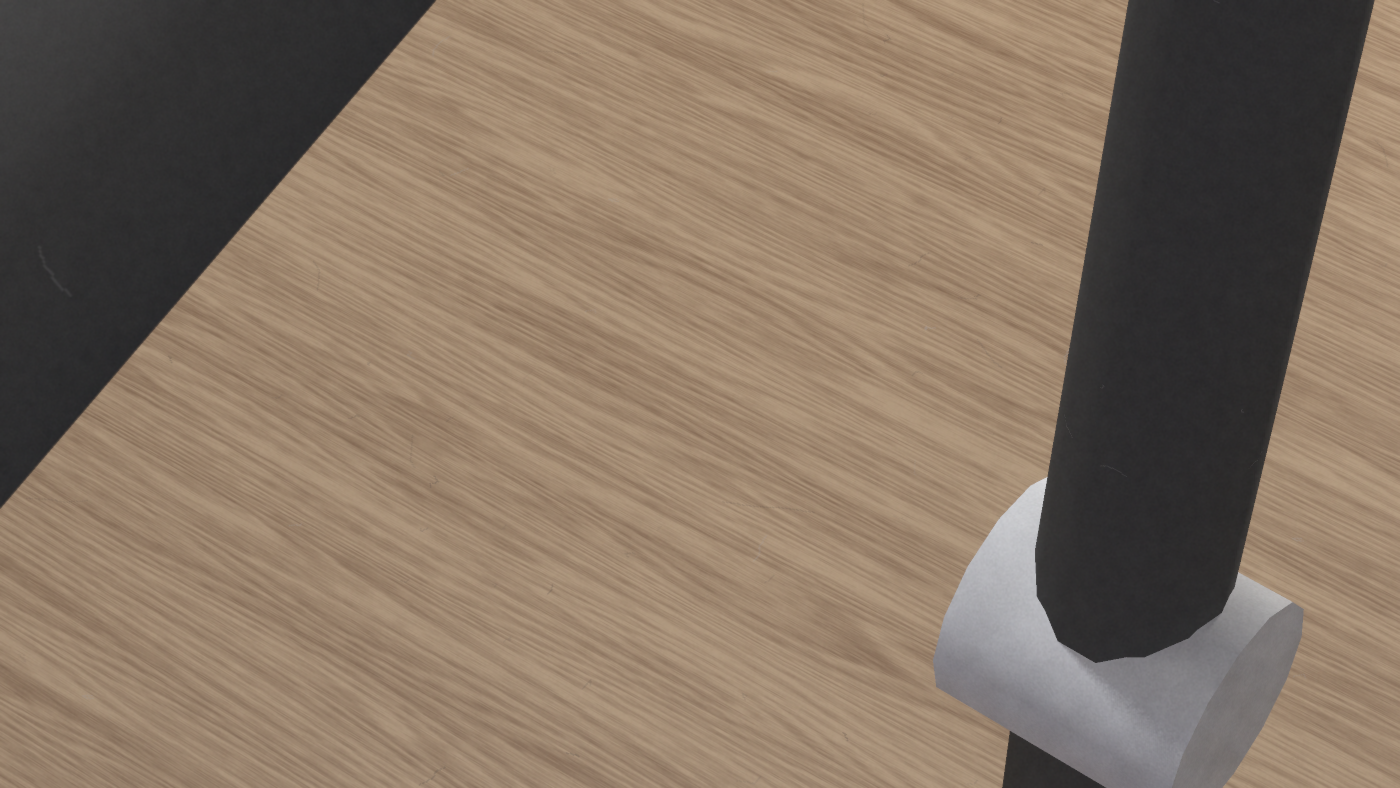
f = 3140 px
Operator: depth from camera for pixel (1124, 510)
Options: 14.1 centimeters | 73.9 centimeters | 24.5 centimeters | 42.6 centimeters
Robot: 73.9 centimeters
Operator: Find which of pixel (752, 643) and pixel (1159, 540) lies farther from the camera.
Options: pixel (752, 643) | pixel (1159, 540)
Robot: pixel (752, 643)
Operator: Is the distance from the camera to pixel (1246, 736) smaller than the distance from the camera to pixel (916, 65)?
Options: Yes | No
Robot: Yes
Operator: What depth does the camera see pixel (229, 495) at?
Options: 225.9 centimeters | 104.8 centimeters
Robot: 104.8 centimeters
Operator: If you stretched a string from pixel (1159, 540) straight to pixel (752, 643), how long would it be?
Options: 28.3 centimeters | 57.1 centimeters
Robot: 28.3 centimeters
